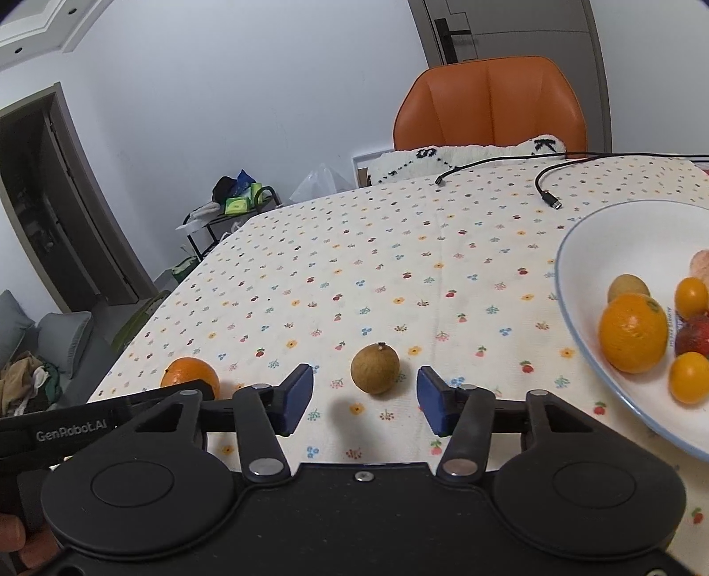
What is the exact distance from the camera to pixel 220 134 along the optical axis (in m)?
1.64

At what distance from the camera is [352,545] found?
0.04 meters

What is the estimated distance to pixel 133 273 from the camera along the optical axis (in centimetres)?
219.9

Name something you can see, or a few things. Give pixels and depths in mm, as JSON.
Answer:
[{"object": "bench", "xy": [354, 266], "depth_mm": 286}, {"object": "longan", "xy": [375, 369], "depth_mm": 162}]

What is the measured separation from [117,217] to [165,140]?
0.80 metres

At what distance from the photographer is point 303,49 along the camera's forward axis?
1.28m

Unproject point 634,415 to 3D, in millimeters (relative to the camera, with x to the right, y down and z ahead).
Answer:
(125, 57, 107)

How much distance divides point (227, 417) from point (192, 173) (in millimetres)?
2186

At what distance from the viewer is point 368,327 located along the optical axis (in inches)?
8.56

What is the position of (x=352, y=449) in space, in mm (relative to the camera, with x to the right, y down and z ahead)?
(-6, 75, 148)

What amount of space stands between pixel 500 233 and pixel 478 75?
63.8 centimetres

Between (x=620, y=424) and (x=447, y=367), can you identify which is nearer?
(x=620, y=424)

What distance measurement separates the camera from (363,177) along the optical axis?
1565mm

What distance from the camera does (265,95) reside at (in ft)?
4.78

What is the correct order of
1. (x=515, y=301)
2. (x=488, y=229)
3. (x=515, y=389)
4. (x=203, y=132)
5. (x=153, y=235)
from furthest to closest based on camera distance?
(x=153, y=235)
(x=203, y=132)
(x=488, y=229)
(x=515, y=301)
(x=515, y=389)

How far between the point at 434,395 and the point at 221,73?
1.96m

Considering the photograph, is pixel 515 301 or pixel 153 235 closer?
pixel 515 301

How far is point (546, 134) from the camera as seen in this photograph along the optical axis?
1.810 ft
